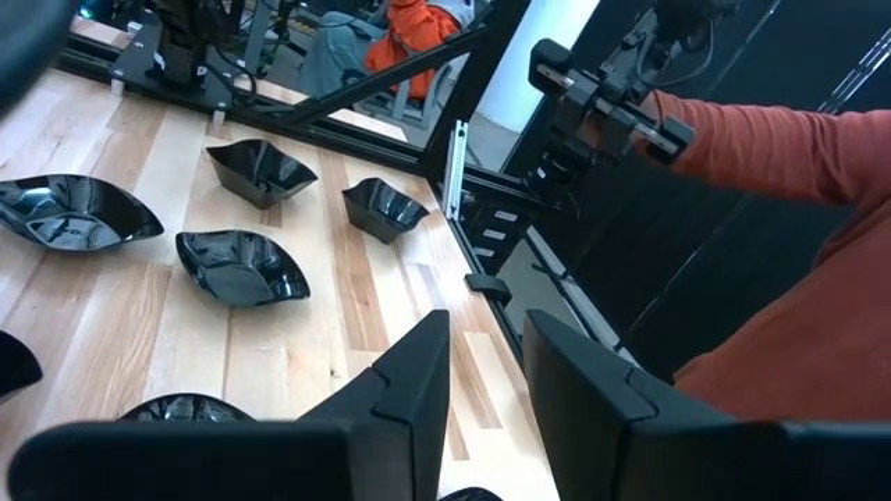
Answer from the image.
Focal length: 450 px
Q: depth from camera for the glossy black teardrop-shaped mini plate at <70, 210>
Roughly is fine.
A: Close to 338 mm.
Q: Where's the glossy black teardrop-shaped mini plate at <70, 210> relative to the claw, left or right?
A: The glossy black teardrop-shaped mini plate at <70, 210>? left.
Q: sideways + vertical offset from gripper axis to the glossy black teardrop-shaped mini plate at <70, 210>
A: Go 297 mm left and 28 mm down.
